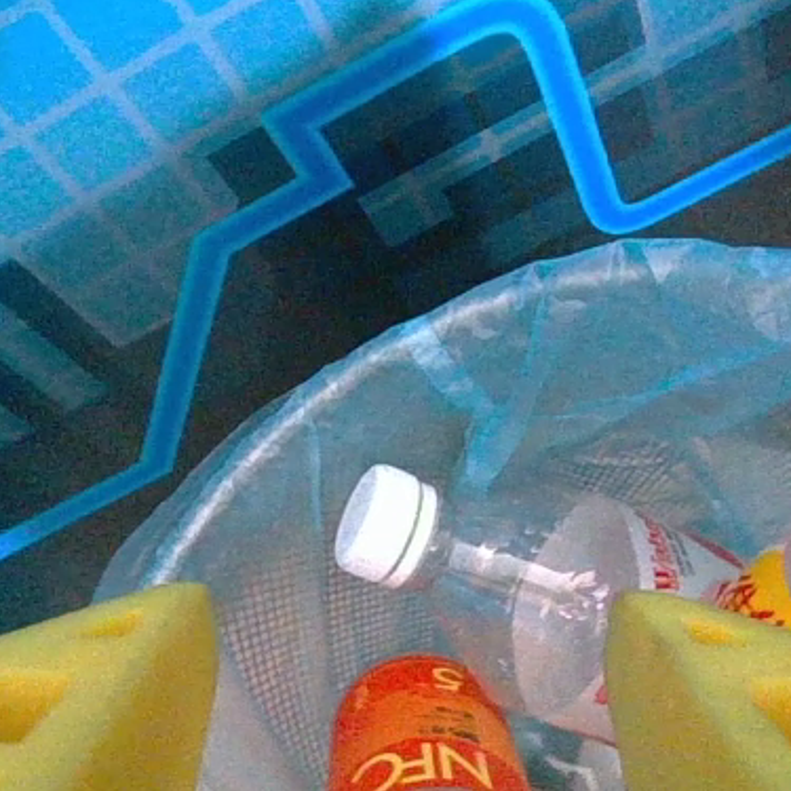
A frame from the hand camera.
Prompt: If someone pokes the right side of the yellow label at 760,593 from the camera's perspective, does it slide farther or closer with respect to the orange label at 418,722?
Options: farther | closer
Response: closer

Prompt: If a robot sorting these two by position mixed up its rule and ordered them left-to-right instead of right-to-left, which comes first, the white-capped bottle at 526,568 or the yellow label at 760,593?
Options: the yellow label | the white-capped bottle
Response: the white-capped bottle

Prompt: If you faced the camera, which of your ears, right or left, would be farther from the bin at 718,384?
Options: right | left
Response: right

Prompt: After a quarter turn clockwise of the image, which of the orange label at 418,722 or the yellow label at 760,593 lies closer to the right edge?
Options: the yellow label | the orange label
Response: the yellow label

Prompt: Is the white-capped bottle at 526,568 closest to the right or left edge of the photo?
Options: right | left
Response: right

